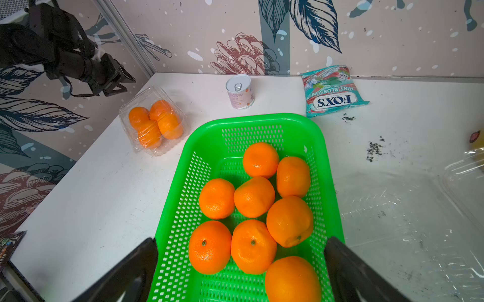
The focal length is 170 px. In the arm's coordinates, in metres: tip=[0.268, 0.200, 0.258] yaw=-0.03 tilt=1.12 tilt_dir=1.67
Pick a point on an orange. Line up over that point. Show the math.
Orange: pixel (291, 283)
Going straight down, the gripper lands at: (273, 269)
Offset right in the image: about 0.022 m
Offset up in the image: about -0.015 m
Image right, in the arm's axes = (cos(yaw), sin(yaw)) = (cos(-0.03), sin(-0.03)) = (1.000, -0.030)
Image up, in the arm's axes = (-sin(yaw), cos(yaw)) = (0.030, 1.000)
Move = offset right * image right + offset up * image up = 0.022 * (1.000, -0.030) + (-0.015) * (0.030, 1.000) = (0.022, -0.016) m
New position = tip + move = (0.268, 0.200) + (0.022, -0.016) = (0.290, 0.184) m
Length of the move = sqrt(0.022^2 + (-0.016)^2) = 0.027 m
Lined up already (within 0.02 m)? 0.027 >= 0.02, so no
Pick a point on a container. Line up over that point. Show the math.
Container: pixel (167, 130)
Going straight down, the gripper lands at: (273, 269)
Offset right in the image: about -0.253 m
Offset up in the image: about 0.291 m
Image right, in the arm's axes = (cos(yaw), sin(yaw)) = (cos(-0.03), sin(-0.03)) = (1.000, -0.030)
Image up, in the arm's axes = (-sin(yaw), cos(yaw)) = (0.030, 1.000)
Move = offset right * image right + offset up * image up = -0.253 * (1.000, -0.030) + 0.291 * (0.030, 1.000) = (-0.244, 0.299) m
New position = tip + move = (0.268, 0.200) + (-0.244, 0.299) = (0.024, 0.499) m
Length of the move = sqrt((-0.244)^2 + 0.299^2) = 0.386 m
Lined up already (within 0.02 m)? 0.386 >= 0.02, so no
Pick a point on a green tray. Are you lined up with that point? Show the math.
Green tray: pixel (217, 144)
Going straight down, the gripper lands at: (273, 269)
Offset right in the image: about -0.103 m
Offset up in the image: about 0.223 m
Image right, in the arm's axes = (cos(yaw), sin(yaw)) = (cos(-0.03), sin(-0.03)) = (1.000, -0.030)
Image up, in the arm's axes = (-sin(yaw), cos(yaw)) = (0.030, 1.000)
Move = offset right * image right + offset up * image up = -0.103 * (1.000, -0.030) + 0.223 * (0.030, 1.000) = (-0.096, 0.226) m
New position = tip + move = (0.268, 0.200) + (-0.096, 0.226) = (0.172, 0.426) m
Length of the move = sqrt((-0.096)^2 + 0.226^2) = 0.246 m
Lined up (within 0.02 m)? 0.246 >= 0.02, so no
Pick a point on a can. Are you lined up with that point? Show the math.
Can: pixel (237, 85)
Going straight down, the gripper lands at: (273, 269)
Offset right in the image: about -0.057 m
Offset up in the image: about 0.405 m
Image right, in the arm's axes = (cos(yaw), sin(yaw)) = (cos(-0.03), sin(-0.03)) = (1.000, -0.030)
Image up, in the arm's axes = (-sin(yaw), cos(yaw)) = (0.030, 1.000)
Move = offset right * image right + offset up * image up = -0.057 * (1.000, -0.030) + 0.405 * (0.030, 1.000) = (-0.045, 0.407) m
New position = tip + move = (0.268, 0.200) + (-0.045, 0.407) = (0.223, 0.607) m
Length of the move = sqrt((-0.045)^2 + 0.407^2) = 0.409 m
Lined up (within 0.02 m)? 0.409 >= 0.02, so no
